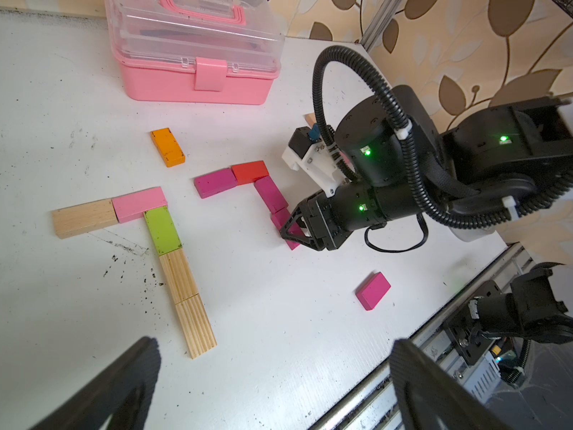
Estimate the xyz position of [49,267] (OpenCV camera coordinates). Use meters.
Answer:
(-0.260, 0.054, 0.251)

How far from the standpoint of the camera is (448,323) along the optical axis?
421 millimetres

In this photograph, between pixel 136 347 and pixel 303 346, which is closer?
pixel 136 347

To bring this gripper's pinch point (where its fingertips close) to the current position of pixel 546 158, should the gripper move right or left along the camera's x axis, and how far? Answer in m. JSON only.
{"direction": "right", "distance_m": 0.187}

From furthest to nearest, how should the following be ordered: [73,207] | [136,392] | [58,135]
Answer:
1. [58,135]
2. [73,207]
3. [136,392]

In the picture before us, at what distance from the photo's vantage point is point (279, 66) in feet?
1.430

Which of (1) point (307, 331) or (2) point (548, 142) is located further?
(1) point (307, 331)

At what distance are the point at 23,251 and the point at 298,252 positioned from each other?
1.086ft

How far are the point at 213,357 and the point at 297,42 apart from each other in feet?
2.339

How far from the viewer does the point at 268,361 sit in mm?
298

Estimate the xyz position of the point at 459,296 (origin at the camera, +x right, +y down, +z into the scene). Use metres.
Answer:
(0.331, 0.147, 0.475)

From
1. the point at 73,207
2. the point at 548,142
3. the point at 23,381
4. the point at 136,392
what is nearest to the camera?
the point at 136,392

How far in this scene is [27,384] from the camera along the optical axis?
0.211m

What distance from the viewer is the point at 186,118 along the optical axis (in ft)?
1.322

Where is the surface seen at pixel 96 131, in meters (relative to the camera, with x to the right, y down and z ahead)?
(-0.276, -0.113, 0.334)

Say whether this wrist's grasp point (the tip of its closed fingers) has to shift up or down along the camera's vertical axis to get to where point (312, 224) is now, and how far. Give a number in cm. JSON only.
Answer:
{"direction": "up", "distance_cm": 3.9}

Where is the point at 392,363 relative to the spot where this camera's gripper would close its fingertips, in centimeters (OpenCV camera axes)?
(4.6, 0.5, 0.2)

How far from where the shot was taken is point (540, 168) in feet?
0.597

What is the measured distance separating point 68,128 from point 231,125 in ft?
0.779

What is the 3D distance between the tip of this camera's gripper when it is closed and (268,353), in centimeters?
23.5

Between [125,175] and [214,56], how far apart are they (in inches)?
8.49

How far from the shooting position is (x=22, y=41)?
0.347 meters

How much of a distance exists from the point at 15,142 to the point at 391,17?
966mm

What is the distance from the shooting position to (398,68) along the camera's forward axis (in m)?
0.788

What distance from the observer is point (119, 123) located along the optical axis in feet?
1.158

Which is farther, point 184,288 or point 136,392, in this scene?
point 184,288

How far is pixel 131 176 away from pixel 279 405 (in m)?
0.337
